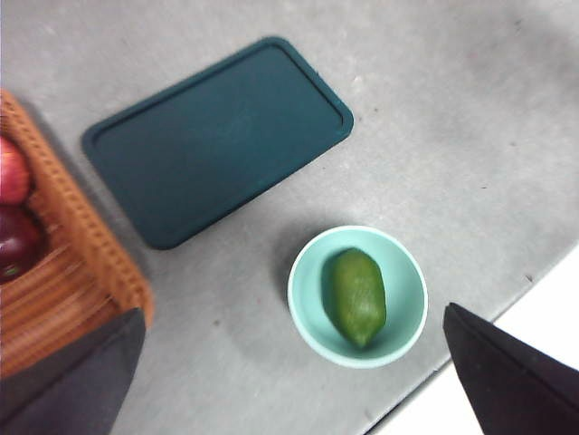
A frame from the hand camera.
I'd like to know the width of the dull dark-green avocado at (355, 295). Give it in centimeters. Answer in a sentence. Side to side, the width of the dull dark-green avocado at (355, 295) is about 4.7 centimeters.
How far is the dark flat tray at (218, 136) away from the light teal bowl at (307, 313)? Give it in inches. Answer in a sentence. In the real scene, the dark flat tray at (218, 136) and the light teal bowl at (307, 313) are separated by 8.4 inches, point to point.
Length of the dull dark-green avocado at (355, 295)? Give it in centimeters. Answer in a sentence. The longest measurement of the dull dark-green avocado at (355, 295) is around 8.7 centimeters.
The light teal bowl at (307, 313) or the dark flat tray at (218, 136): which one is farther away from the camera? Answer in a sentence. In this photo, of the light teal bowl at (307, 313) and the dark flat tray at (218, 136), the more distant one is the dark flat tray.
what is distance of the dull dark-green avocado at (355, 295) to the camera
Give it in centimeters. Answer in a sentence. Seen from the camera, the dull dark-green avocado at (355, 295) lies at a depth of 36.1 centimeters.
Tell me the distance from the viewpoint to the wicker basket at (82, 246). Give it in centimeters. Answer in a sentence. The depth of the wicker basket at (82, 246) is 36.1 centimeters.
